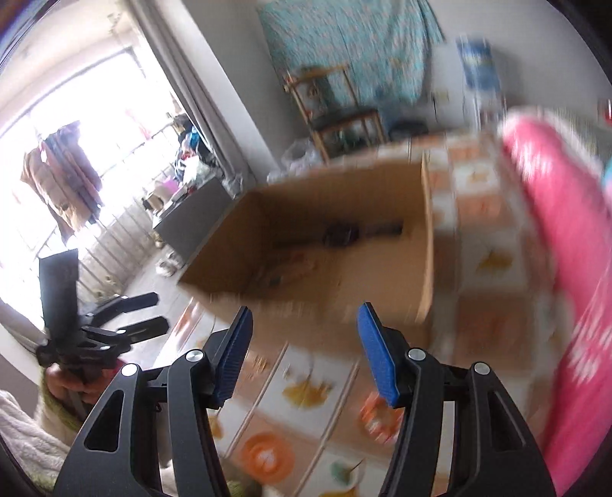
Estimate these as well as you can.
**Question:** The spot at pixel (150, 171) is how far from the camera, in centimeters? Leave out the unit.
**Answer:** 201.8

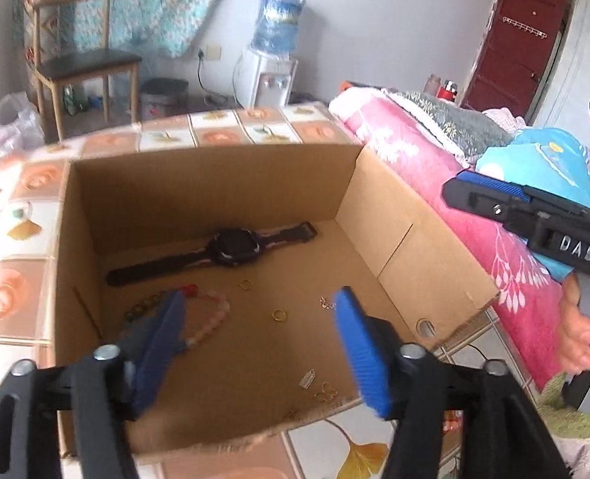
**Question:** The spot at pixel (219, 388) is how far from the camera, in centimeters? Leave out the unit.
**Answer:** 21.3

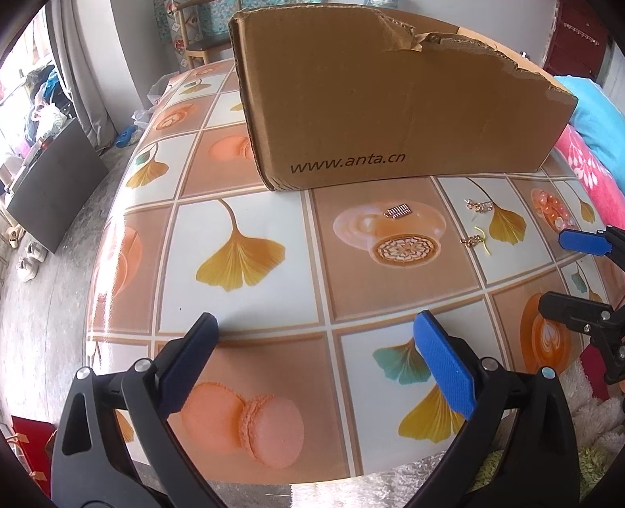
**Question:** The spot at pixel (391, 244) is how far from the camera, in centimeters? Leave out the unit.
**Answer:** 13.6

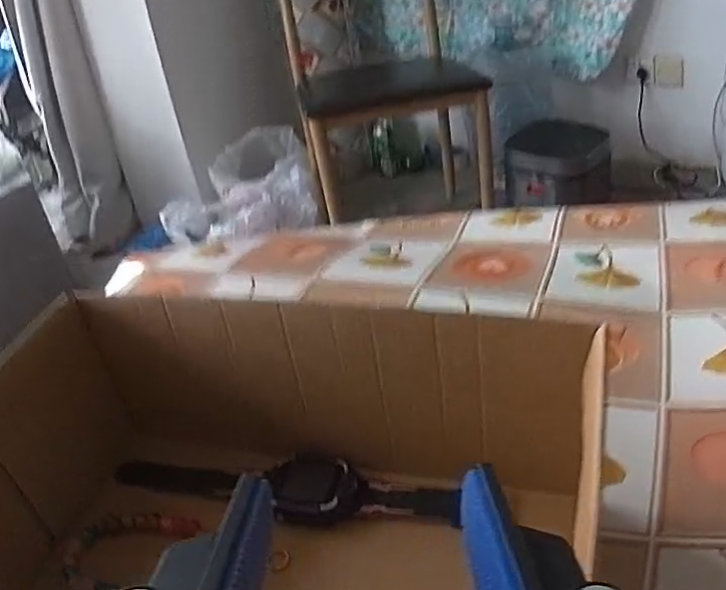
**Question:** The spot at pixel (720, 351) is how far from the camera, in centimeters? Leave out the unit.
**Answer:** 35.3

